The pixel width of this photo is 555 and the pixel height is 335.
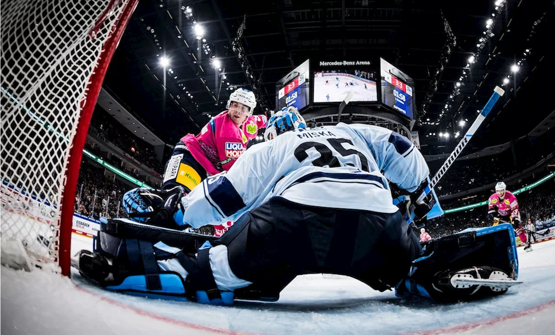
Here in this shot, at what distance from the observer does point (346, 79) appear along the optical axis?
9195 millimetres

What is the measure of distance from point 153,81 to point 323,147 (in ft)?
54.0

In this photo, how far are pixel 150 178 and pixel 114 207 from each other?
6.60 metres

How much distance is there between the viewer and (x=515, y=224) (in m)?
6.68

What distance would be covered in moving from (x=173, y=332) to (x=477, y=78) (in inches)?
711

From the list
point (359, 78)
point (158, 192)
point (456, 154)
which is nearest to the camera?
point (158, 192)

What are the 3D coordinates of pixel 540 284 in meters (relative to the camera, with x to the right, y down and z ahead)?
(1.09, 0.48, 1.41)

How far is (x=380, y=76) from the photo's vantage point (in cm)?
927

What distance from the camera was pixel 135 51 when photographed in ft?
45.9

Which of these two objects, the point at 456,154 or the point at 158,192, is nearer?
the point at 158,192

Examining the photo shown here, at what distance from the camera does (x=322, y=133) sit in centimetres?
160

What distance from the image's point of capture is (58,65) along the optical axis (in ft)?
4.12

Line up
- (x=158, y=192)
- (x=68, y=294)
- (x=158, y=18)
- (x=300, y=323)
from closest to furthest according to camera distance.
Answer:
1. (x=68, y=294)
2. (x=300, y=323)
3. (x=158, y=192)
4. (x=158, y=18)

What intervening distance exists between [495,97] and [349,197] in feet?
9.04

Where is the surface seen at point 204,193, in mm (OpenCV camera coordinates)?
(-310, 111, 1446)

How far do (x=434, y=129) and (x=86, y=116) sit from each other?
22071 mm

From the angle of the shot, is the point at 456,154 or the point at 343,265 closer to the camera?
the point at 343,265

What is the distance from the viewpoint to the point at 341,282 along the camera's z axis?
9.55ft

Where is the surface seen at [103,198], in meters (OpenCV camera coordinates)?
(-6.51, 1.15, 12.73)

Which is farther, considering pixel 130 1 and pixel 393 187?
pixel 393 187

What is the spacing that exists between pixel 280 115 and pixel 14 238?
1356 mm

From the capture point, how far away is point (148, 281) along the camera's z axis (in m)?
1.30

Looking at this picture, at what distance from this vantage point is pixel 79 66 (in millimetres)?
1208
